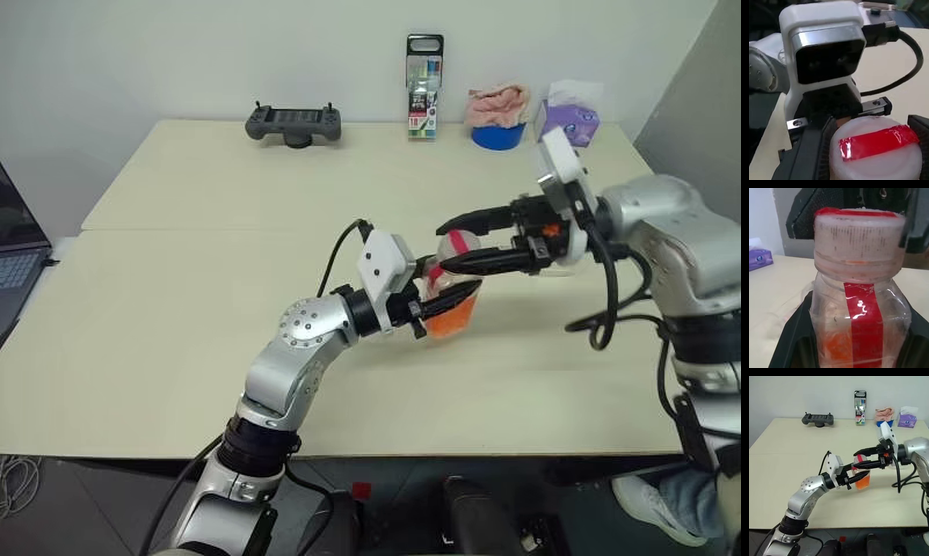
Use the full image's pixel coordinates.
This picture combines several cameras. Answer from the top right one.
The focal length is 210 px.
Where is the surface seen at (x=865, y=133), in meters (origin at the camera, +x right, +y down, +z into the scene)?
(0.011, 0.018, 0.085)

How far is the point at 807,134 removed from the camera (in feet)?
0.258

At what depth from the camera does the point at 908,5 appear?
3.665 feet

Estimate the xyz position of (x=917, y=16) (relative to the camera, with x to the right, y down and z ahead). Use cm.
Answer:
(38.3, -35.2, 102.9)

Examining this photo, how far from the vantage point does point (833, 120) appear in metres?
0.095

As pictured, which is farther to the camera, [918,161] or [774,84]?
[774,84]

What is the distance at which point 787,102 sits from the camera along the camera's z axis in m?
0.183

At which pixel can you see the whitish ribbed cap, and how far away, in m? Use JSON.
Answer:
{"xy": [876, 167], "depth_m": 0.074}

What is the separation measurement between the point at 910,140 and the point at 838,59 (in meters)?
0.078

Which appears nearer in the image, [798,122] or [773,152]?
[798,122]

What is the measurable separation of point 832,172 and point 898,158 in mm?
25

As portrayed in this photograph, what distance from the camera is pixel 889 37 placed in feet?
0.525

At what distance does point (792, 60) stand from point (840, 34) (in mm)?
36

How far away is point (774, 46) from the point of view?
25.5 cm

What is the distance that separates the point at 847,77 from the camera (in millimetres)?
173

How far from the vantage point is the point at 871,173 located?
0.073 m

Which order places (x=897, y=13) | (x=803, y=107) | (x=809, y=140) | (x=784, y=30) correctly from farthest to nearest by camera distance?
(x=897, y=13), (x=803, y=107), (x=784, y=30), (x=809, y=140)
